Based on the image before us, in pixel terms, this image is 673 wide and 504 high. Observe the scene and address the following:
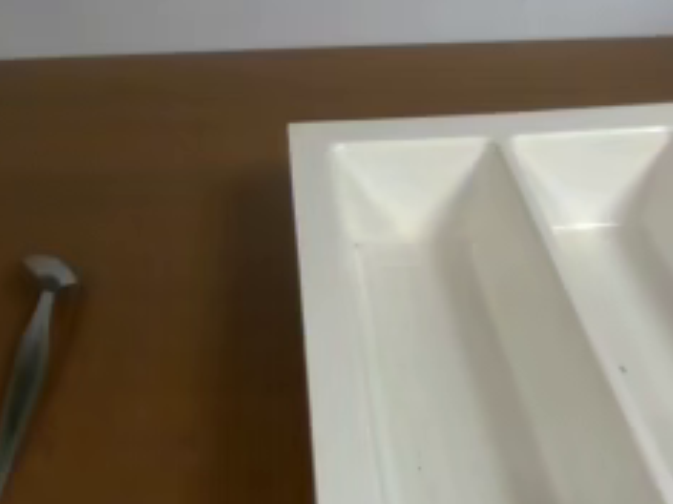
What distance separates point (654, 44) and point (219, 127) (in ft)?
0.96

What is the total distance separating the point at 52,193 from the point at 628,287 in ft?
0.93

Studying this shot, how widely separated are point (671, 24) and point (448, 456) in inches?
16.09

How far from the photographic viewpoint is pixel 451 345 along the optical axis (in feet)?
1.23

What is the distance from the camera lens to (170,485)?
0.32 m

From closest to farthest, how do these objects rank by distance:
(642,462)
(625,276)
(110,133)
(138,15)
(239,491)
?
(642,462) < (239,491) < (625,276) < (110,133) < (138,15)

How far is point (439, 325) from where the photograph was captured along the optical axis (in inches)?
15.17

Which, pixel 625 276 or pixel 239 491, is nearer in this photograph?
pixel 239 491

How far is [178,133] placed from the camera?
0.52m

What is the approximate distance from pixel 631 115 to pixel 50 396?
0.902ft

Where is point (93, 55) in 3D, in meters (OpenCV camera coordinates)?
(-0.164, -0.132, 0.613)

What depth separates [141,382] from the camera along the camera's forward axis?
0.36 meters

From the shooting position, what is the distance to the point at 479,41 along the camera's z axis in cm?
62.1

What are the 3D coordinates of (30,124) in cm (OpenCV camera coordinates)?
(-18.0, -7.5, 53.5)

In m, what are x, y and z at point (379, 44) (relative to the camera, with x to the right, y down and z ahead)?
(0.028, -0.139, 0.620)

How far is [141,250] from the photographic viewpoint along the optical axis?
42.9 cm

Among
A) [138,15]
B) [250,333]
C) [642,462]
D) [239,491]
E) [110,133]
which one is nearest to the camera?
[642,462]

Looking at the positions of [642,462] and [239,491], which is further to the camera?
[239,491]

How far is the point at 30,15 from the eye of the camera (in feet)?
1.97

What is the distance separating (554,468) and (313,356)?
0.10 metres

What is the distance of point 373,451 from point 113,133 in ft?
1.05

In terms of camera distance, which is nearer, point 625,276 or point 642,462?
point 642,462

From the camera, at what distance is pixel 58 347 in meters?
0.37
